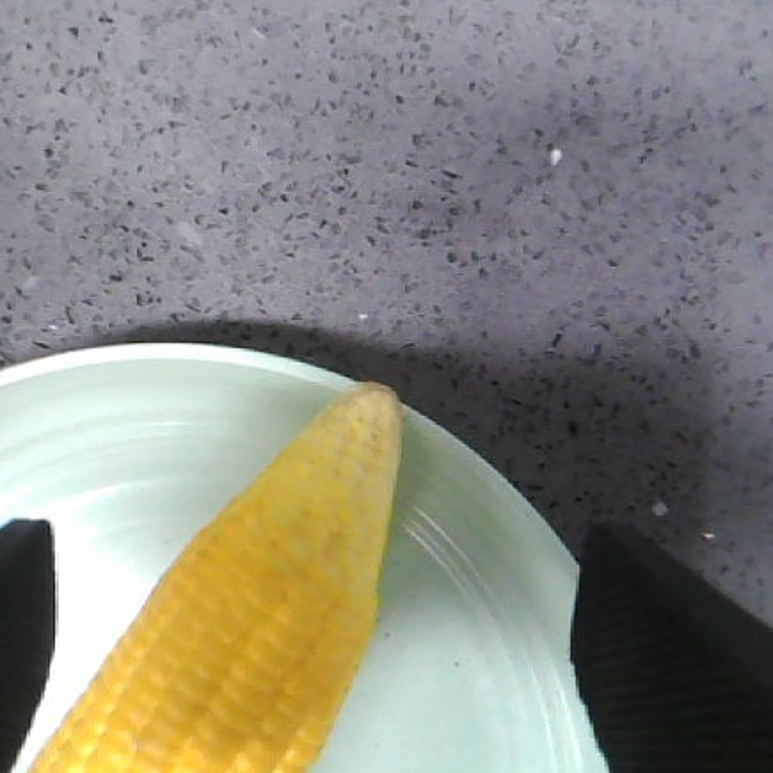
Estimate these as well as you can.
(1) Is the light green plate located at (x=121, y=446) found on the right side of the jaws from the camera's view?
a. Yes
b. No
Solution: b
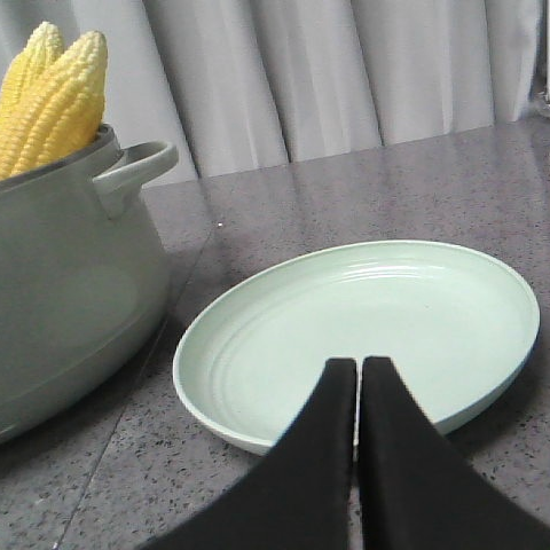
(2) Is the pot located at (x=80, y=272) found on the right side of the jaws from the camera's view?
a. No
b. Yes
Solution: a
